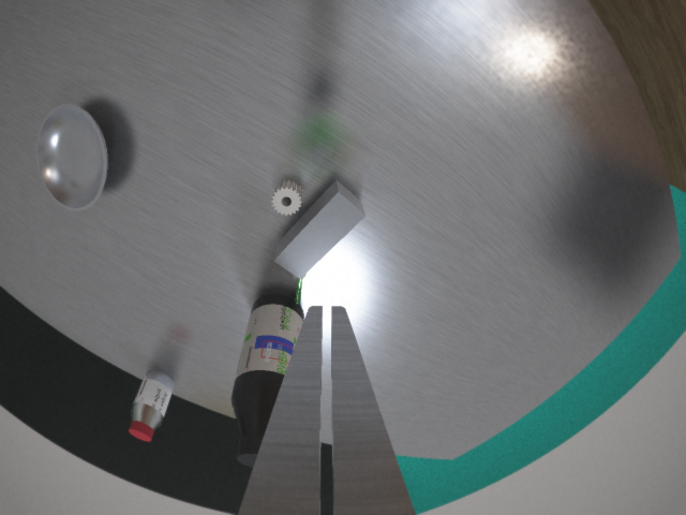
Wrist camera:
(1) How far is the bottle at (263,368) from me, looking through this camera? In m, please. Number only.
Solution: 0.192
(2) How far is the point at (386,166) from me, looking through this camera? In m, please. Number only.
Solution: 0.211
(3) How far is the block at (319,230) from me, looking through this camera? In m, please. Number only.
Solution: 0.204
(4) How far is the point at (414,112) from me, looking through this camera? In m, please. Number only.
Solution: 0.191
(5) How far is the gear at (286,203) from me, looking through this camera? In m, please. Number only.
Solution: 0.209
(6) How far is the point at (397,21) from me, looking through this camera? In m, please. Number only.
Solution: 0.156
